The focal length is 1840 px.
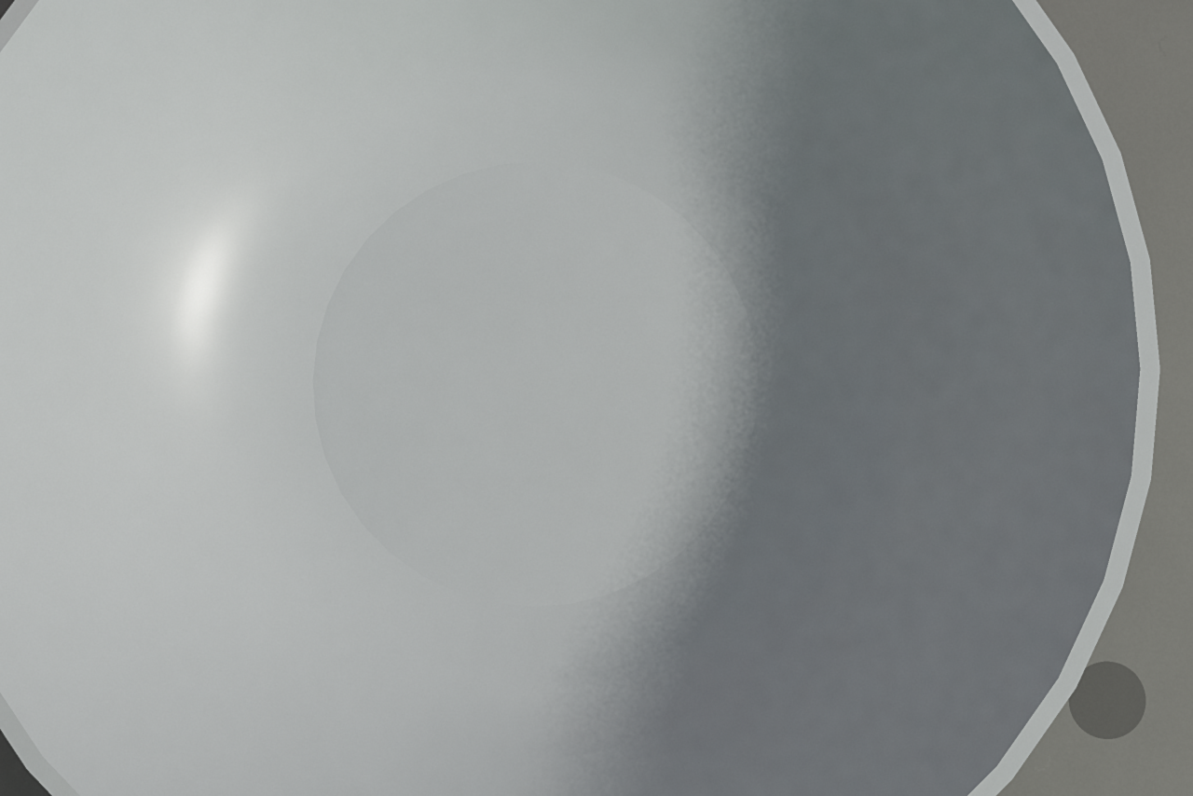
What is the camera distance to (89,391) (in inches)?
12.23

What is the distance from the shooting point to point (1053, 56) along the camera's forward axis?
28.2 centimetres

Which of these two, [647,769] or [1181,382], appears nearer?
[647,769]

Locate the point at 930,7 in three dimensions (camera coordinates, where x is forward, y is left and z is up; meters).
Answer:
(0.297, -0.054, 0.063)

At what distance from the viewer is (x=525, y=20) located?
32.4 centimetres

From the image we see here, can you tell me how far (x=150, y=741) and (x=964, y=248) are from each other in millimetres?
156

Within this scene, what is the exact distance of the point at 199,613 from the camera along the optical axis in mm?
313

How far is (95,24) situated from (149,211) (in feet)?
0.11

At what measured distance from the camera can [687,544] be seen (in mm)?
328

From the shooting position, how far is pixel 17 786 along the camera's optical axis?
0.33 m

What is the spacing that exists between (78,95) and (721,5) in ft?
0.36

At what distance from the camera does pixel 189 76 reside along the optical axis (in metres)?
0.31

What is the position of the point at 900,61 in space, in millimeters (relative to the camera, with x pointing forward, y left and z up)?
(307, -51, 56)

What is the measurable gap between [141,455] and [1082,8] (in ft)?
0.61

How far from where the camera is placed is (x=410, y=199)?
33.1cm

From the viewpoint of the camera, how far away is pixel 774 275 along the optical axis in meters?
0.33

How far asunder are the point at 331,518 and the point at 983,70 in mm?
136

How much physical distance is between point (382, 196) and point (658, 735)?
0.352 feet

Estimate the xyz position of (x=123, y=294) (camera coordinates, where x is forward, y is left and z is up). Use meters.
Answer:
(0.315, 0.081, 0.018)
